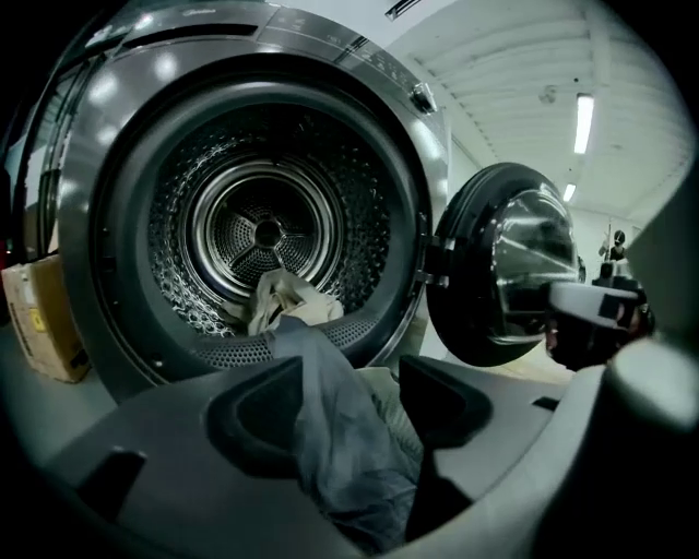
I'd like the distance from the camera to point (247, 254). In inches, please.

20.7

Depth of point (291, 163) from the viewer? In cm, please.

48.9

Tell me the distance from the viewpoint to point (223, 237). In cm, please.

46.8

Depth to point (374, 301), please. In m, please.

0.326

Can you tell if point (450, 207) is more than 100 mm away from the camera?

Yes

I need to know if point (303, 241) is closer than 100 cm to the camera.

Yes

